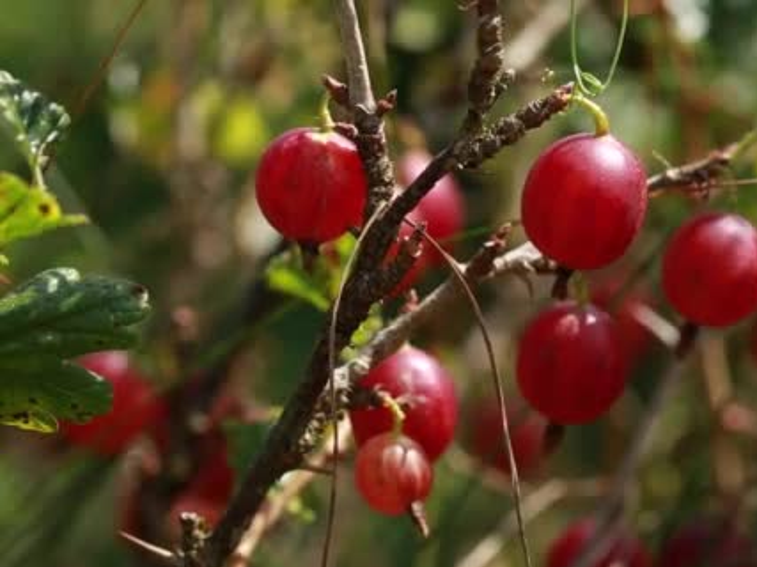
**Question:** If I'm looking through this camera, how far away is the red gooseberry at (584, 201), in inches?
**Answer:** 12.2in

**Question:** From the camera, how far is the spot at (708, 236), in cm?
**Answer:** 34.6cm

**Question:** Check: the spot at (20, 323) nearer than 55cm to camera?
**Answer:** Yes

